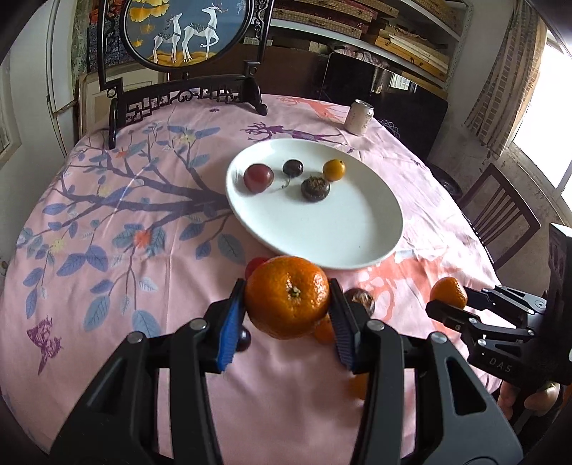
[request] Camera distance of pixel 187,85? No need to be exact. Tell me briefly.
[reply] 395 mm.
[request] How far does pixel 425,240 sit from the tablecloth at 143,286? No need to be exact. Tell me briefly.
[reply] They're about 406 mm apart.
[request] How far from the camera would you say the tablecloth at 143,286 is? No need to be exact. Tell me briefly.
[reply] Roughly 184 mm from the viewpoint.
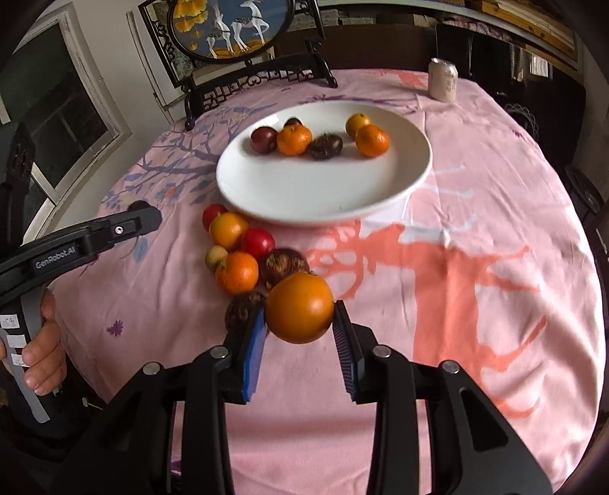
[request] Camera distance of the orange fruit at 299,307? No need to be exact. Tell me briefly.
[reply] 104 mm.
[request] How far does pixel 271,253 sit from the orange fruit at 299,307? No need to be exact. Tell me briefly.
[reply] They're about 93 mm apart.
[request] How far from the camera would you say pixel 347,253 is? No need to be exact. Tell me briefly.
[reply] Roughly 201 mm from the viewpoint.
